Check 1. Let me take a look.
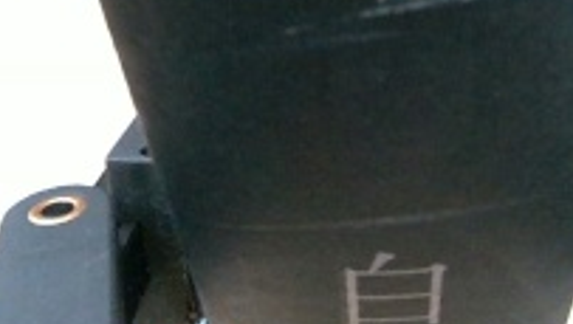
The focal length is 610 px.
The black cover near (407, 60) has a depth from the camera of 5.0 cm.
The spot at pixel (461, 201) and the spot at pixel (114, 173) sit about 4.7 cm from each other.
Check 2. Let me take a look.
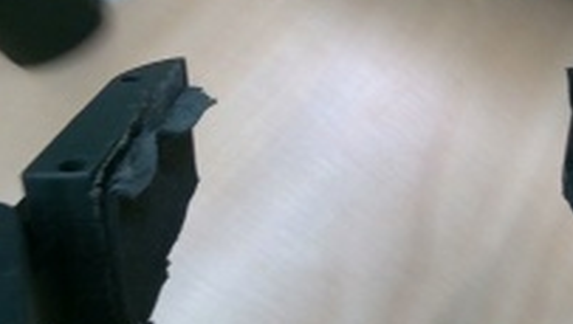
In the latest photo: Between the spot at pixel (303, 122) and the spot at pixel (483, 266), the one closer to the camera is the spot at pixel (483, 266).
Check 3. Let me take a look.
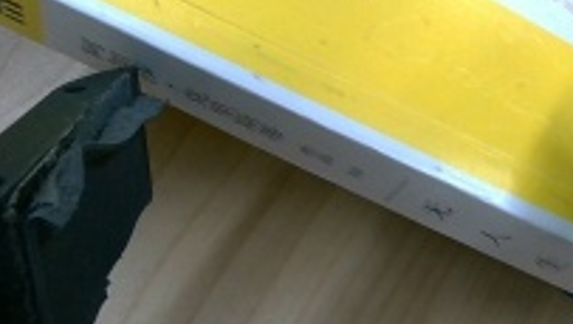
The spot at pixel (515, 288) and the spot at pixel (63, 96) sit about 10.7 cm from each other.
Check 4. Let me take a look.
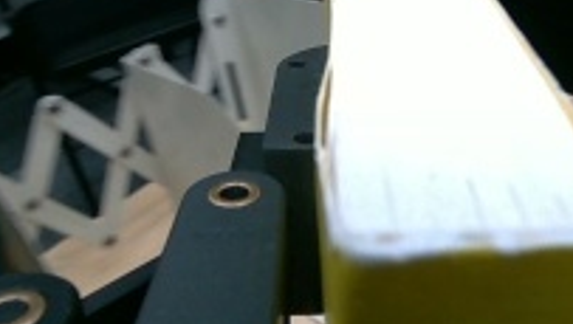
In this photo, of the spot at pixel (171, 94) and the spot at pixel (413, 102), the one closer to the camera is the spot at pixel (413, 102).
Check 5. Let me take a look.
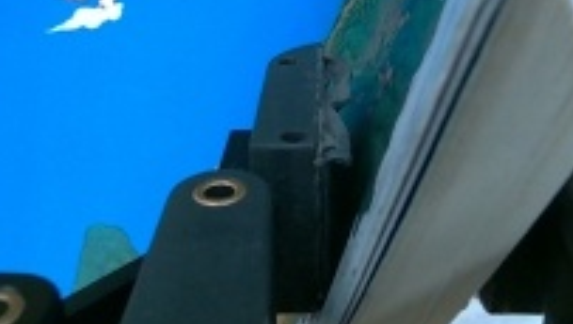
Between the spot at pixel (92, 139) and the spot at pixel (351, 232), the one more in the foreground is the spot at pixel (351, 232).
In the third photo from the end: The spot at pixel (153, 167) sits 13.6 cm from the camera.
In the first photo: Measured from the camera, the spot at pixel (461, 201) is 5.9 cm away.
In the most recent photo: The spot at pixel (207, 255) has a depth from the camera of 6.7 cm.
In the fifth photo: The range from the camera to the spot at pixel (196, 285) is 6.3 cm.
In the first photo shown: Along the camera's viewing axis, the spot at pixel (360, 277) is 6.7 cm out.
